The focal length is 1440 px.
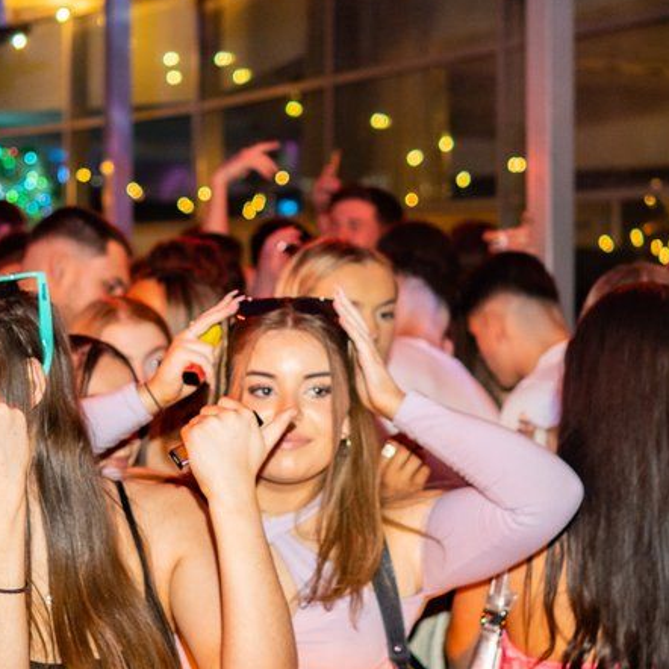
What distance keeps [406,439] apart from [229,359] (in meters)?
0.71

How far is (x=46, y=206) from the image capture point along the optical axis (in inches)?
448

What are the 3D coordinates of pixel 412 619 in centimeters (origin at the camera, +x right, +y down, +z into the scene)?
(13, 49, 248)

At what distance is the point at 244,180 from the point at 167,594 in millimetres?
8039

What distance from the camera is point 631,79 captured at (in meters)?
7.12

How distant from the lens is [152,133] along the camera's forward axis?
10.3 meters

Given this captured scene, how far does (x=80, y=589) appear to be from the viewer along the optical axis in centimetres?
187

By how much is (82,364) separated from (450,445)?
0.98 meters

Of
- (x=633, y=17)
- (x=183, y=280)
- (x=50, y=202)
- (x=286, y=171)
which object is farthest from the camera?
(x=50, y=202)

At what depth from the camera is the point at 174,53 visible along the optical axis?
33.6 ft

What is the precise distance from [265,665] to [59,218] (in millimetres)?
2410

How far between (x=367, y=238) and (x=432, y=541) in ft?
10.0

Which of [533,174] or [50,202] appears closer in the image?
[533,174]

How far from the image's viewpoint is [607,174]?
7280 mm

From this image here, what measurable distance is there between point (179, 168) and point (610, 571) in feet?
26.7

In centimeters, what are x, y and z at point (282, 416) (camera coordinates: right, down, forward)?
(-8, 12, 211)

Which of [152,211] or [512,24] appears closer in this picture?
[512,24]

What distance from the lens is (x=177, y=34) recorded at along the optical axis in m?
10.2

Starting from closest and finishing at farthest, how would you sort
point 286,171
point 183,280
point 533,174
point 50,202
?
point 183,280 < point 533,174 < point 286,171 < point 50,202

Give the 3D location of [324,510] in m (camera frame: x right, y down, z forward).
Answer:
(-0.02, 0.29, 2.35)

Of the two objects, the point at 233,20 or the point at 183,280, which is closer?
the point at 183,280

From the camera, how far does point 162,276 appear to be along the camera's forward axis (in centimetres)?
394

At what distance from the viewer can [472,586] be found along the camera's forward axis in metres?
2.51
